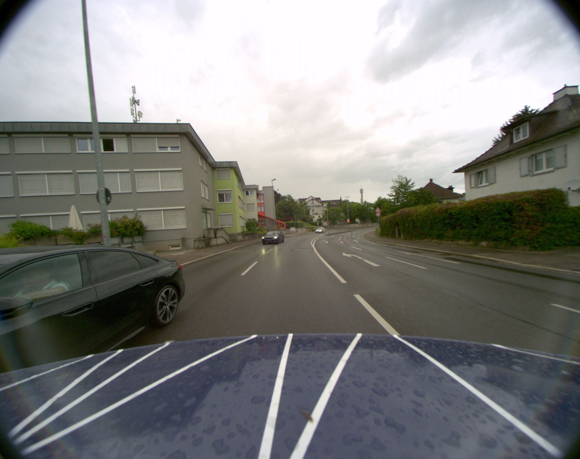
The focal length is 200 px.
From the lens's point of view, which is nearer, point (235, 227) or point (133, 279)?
point (133, 279)

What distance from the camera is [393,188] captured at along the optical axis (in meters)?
29.6

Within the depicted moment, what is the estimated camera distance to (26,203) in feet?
51.0

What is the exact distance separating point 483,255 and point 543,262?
211 cm

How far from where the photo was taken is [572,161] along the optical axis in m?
11.6

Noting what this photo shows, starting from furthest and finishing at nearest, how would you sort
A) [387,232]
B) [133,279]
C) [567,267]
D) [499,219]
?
1. [387,232]
2. [499,219]
3. [567,267]
4. [133,279]

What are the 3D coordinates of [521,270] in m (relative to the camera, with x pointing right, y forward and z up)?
(7.84, 6.93, -1.32)

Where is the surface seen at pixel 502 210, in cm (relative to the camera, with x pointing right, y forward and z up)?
(968, 933, 98)

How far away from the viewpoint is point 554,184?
1249 centimetres

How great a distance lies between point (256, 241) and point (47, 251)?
17729 mm

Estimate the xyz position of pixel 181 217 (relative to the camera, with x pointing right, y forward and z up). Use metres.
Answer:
(-9.32, 17.25, 1.24)

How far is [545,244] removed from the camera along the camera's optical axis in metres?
8.53

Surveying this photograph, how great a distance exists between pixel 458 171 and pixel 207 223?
85.2 feet

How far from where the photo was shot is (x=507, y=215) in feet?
30.5

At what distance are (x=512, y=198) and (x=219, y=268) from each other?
13645mm

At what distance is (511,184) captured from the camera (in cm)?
1515

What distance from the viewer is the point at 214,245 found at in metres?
20.8

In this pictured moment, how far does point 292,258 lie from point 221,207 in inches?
736

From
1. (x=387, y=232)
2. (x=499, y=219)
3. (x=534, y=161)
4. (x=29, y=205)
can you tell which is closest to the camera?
(x=499, y=219)

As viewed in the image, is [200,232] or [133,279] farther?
[200,232]

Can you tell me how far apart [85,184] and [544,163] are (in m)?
32.7

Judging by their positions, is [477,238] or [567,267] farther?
[477,238]

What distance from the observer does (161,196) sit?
16896 mm
